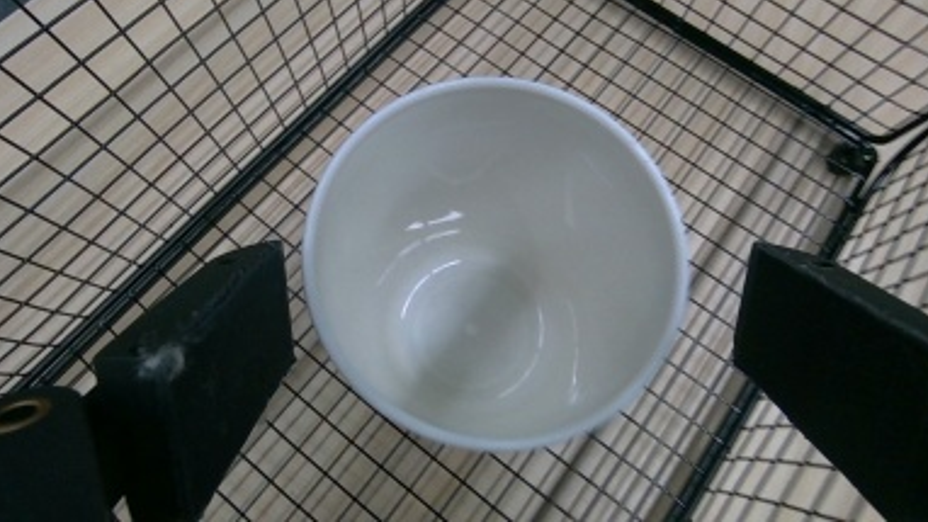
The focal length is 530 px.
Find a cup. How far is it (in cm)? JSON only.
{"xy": [494, 258], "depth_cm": 20.2}
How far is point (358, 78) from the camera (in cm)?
23.5
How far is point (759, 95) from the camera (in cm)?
24.5
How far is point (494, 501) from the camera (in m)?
0.184
